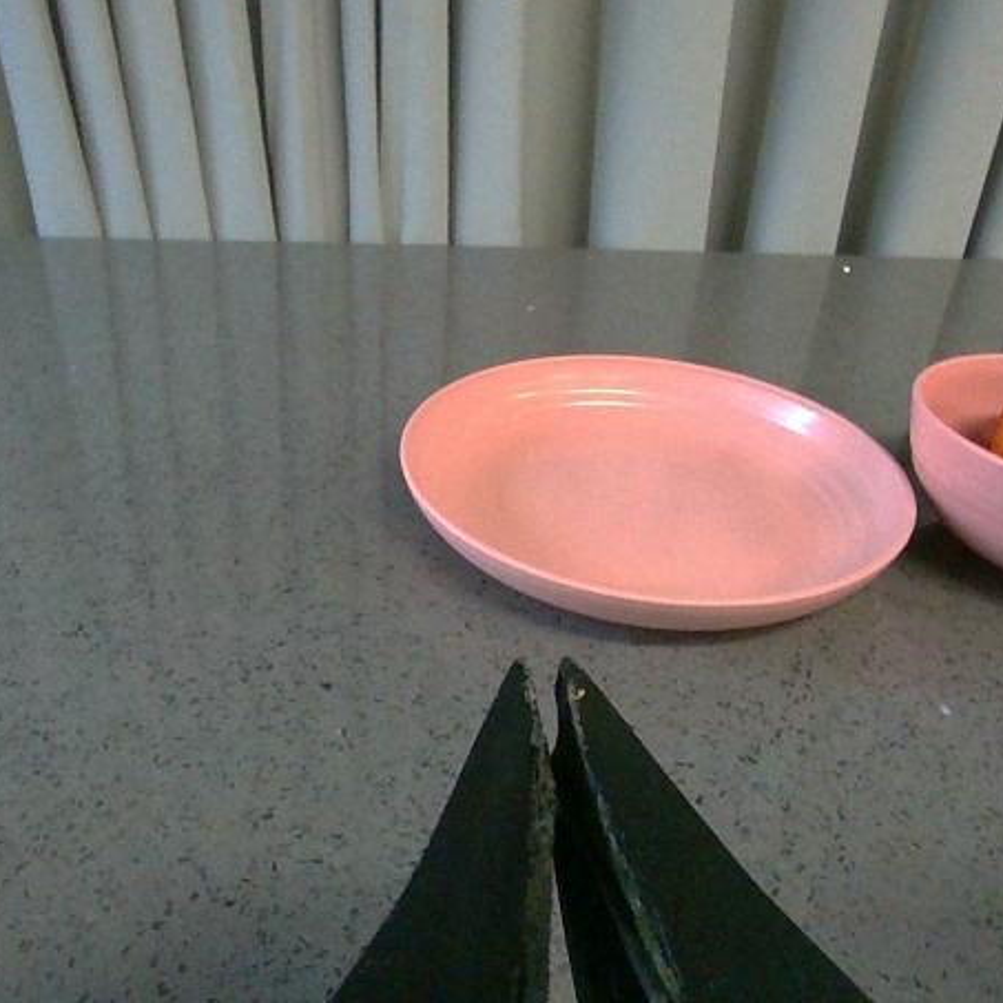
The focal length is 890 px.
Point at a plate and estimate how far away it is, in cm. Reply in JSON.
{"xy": [640, 492], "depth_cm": 36.4}
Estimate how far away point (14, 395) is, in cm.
44.9
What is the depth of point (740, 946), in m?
0.06
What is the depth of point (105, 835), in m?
0.22
